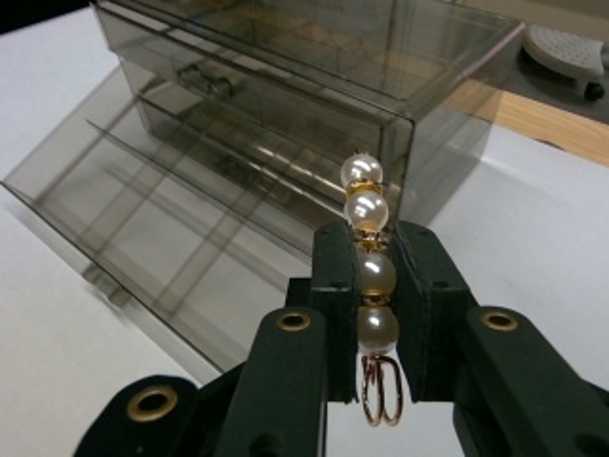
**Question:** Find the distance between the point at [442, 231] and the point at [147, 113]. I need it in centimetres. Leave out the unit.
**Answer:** 23.7

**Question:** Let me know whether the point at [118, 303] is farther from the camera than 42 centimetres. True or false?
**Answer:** False

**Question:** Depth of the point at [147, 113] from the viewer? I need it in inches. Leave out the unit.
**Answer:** 12.9

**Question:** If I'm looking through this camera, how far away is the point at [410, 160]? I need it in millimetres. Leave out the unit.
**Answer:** 181

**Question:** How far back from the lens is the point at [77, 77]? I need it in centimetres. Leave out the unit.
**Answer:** 42.1

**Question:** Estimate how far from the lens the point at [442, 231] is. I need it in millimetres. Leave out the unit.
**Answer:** 261

